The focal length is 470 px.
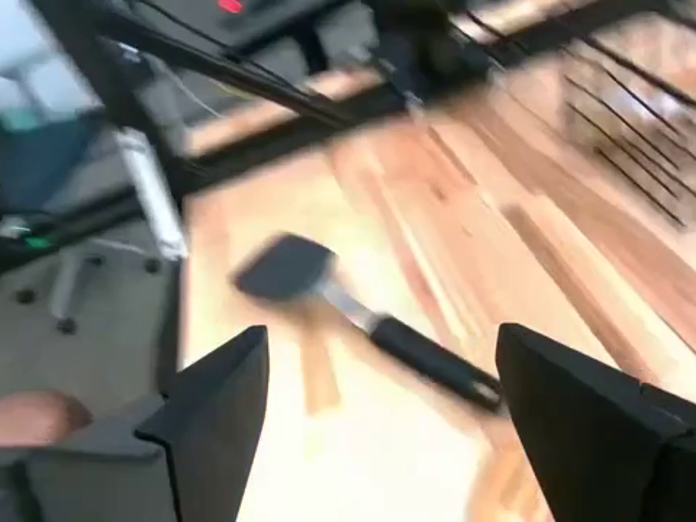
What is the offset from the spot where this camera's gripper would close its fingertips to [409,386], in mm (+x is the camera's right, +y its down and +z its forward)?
(35, 74, 238)

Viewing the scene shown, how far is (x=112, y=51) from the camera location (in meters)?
0.496

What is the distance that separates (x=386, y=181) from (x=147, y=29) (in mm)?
300

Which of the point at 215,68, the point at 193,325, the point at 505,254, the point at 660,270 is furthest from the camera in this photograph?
the point at 215,68

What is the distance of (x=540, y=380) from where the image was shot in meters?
0.087

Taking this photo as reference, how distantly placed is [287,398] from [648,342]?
261 mm

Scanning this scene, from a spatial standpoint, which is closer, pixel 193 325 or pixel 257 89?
pixel 193 325

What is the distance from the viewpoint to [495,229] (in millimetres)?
428

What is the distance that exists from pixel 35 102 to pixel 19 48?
0.788 ft

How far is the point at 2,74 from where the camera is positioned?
220.1 cm

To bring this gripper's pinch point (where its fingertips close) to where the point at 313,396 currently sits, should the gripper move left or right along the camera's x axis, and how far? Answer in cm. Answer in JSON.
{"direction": "left", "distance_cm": 3.7}

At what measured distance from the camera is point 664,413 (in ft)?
0.212

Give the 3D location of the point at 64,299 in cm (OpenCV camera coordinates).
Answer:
(-123.9, 16.8, 204.8)

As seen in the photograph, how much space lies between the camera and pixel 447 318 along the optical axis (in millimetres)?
377

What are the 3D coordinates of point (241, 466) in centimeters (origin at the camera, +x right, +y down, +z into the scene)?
(-1.9, 3.7, 8.5)

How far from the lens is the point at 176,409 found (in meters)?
0.066

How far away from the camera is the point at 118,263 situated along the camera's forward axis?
2234 millimetres

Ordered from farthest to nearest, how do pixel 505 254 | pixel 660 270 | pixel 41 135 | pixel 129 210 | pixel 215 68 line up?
pixel 41 135, pixel 129 210, pixel 215 68, pixel 505 254, pixel 660 270

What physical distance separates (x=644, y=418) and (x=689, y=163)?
446mm

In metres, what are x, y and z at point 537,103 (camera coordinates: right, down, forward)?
(0.217, -0.181, 0.539)

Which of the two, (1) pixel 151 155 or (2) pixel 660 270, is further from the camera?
(1) pixel 151 155

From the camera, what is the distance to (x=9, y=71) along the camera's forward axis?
219.5 centimetres

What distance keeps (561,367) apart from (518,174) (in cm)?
42.3

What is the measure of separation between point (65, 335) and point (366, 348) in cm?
202.9

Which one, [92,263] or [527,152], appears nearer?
[527,152]

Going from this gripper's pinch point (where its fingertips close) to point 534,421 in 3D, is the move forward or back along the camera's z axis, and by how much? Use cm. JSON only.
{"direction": "back", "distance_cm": 2.0}

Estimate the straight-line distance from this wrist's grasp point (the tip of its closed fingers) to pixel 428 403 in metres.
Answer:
0.243
